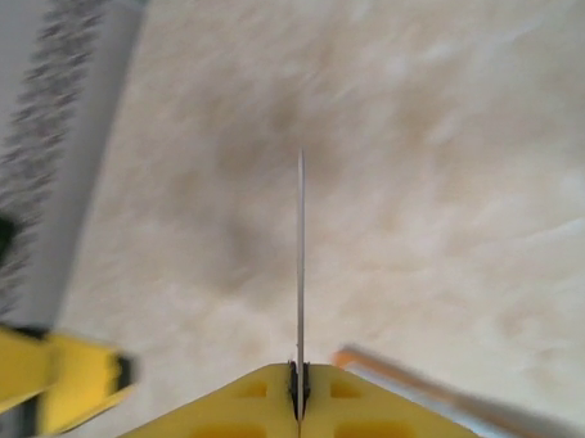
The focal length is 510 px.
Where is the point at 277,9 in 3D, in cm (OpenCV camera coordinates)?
(-1.4, -19.6, 46.6)

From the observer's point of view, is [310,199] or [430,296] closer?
[430,296]

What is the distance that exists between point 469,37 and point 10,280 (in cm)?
63.8

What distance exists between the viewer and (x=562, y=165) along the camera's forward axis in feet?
0.83

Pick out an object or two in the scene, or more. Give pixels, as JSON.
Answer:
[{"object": "card", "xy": [300, 262]}]

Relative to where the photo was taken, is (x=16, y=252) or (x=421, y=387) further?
(x=16, y=252)

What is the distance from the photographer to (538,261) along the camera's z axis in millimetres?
251

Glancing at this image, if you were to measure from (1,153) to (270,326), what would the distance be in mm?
483

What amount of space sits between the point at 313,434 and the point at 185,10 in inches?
24.46

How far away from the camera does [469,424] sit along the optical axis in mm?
251

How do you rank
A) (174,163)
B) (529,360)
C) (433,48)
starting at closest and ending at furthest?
1. (529,360)
2. (433,48)
3. (174,163)

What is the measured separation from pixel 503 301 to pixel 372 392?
8.04 inches

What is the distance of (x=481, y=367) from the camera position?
260mm

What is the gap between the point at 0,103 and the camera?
64.5 centimetres

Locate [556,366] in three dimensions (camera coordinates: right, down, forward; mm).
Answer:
(123, 69, 235)

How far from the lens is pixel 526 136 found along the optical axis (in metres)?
0.27

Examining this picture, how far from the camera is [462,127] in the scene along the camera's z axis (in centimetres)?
29.8

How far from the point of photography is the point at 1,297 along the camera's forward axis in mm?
669
